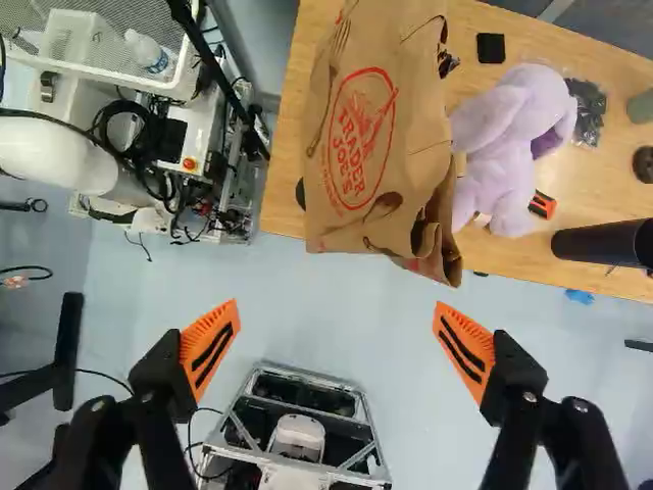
- What's the straight distance from the surface at (69, 407) over to the lilac plush toy located at (494, 185)?
a. 409cm
b. 199cm
- b
- Which one's nearer, the lilac plush toy located at (494, 185) or the surface at (448, 376)?
a. the lilac plush toy located at (494, 185)
b. the surface at (448, 376)
- a
- Looking at this photo, what's the depth of the surface at (406, 110)?
a. 25cm
b. 12cm
- a
